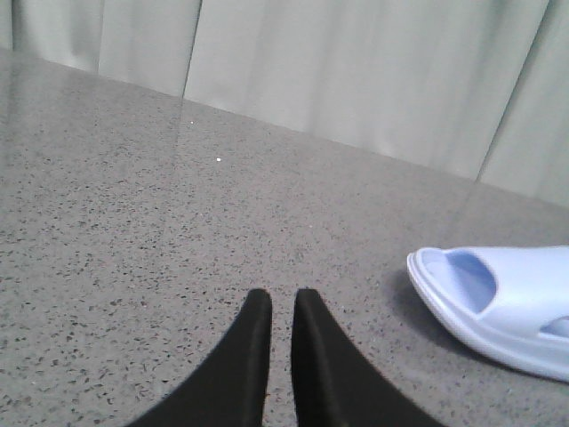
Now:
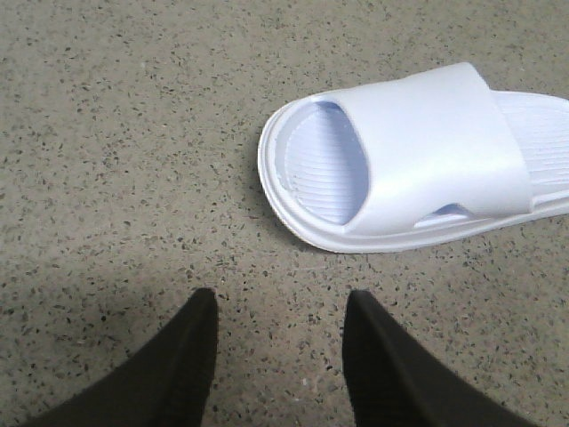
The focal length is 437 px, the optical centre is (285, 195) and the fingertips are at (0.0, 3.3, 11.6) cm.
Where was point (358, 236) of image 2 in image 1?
[490, 327]
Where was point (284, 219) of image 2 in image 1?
[429, 295]
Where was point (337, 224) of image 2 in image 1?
[471, 311]
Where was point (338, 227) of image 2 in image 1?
[472, 313]
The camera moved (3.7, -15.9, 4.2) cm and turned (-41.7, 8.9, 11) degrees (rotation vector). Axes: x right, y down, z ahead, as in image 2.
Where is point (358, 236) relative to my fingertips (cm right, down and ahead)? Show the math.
Match in image 1: (490, 327)
Lens distortion: small
Corrected for the turn = (490, 327) rotated by (41.7, -8.9, -11) degrees = (413, -43)
Disparity in y = -43 − 236 = -279 px
Pixels from centre = -43 − 195 = -238 px
Depth = (focal length × move down − pixels from centre × move ahead) ÷ disparity = (437 × (-15.9) − (-238) × 4.2) ÷ (-279) = (-6948.3 − (-999.6)) ÷ (-279) = -5948.7 ÷ (-279) = 21.3 cm
Right of the camera = (x − centre x) × depth ÷ focal length = (358 − 285) × 21.3 ÷ 437 = 3.6 cm
Down from the camera = (y − centre y) × depth ÷ focal length = (236 − 195) × 21.3 ÷ 437 = 2.0 cm
From the fingertips = (right, down, depth) − fingertips = (3.6, 2.0, 21.3) − (0.0, 3.3, 11.6) = (3.6, -1.3, 9.7) cm
Would the fingertips close on that exact spot? no
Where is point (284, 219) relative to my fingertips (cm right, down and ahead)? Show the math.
Match in image 1: (429, 295)
Lens distortion: small
Corrected for the turn = (429, 295) rotated by (41.7, -8.9, -11) degrees = (352, -69)
Disparity in y = -69 − 219 = -288 px
Pixels from centre = -69 − 195 = -264 px
Depth = (focal length × move down − pixels from centre × move ahead) ÷ disparity = (437 × (-15.9) − (-264) × 4.2) ÷ (-288) = (-6948.3 − (-1108.8)) ÷ (-288) = -5839.5 ÷ (-288) = 20.3 cm
Right of the camera = (x − centre x) × depth ÷ focal length = (284 − 285) × 20.3 ÷ 437 = 0.0 cm
Down from the camera = (y − centre y) × depth ÷ focal length = (219 − 195) × 20.3 ÷ 437 = 1.1 cm
From the fingertips = (right, down, depth) − fingertips = (0.0, 1.1, 20.3) − (0.0, 3.3, 11.6) = (0.0, -2.2, 8.7) cm
Would the fingertips close on that exact spot? no
